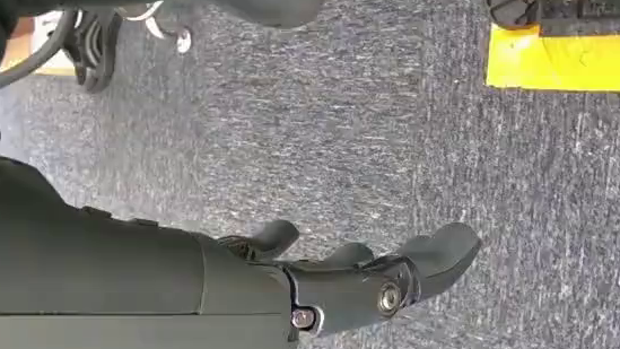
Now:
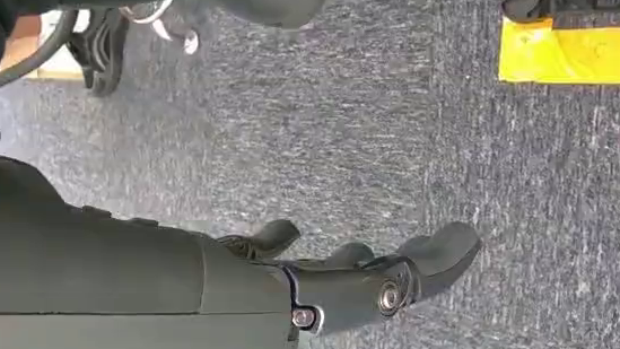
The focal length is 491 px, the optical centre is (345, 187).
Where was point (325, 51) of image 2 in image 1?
[317, 52]
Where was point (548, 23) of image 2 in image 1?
[535, 30]
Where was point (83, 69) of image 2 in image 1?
[75, 65]
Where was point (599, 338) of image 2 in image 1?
[580, 339]
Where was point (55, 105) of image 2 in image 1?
[47, 100]
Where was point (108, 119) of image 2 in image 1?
[100, 115]
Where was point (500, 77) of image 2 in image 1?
[488, 82]
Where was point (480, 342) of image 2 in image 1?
[465, 343]
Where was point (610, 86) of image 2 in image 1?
[594, 93]
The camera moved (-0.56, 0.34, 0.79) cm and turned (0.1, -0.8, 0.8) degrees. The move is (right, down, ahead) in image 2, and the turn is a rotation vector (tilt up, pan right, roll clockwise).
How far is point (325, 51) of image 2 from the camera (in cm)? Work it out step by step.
Match in image 1: (317, 52)
Lens distortion: small
Without the rotation = (317, 52) rotated by (-0.1, 0.8, -0.8) degrees = (322, 53)
Disparity in x = 322 - 325 = -3 px, too small to triangulate
Estimated depth ≈ 79.3 cm
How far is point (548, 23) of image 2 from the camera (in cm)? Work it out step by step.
Match in image 1: (535, 30)
Lens distortion: small
Without the rotation = (535, 30) rotated by (-0.1, 0.8, -0.8) degrees = (541, 27)
Disparity in x = 541 - 548 = -7 px, too small to triangulate
Estimated depth ≈ 57.1 cm
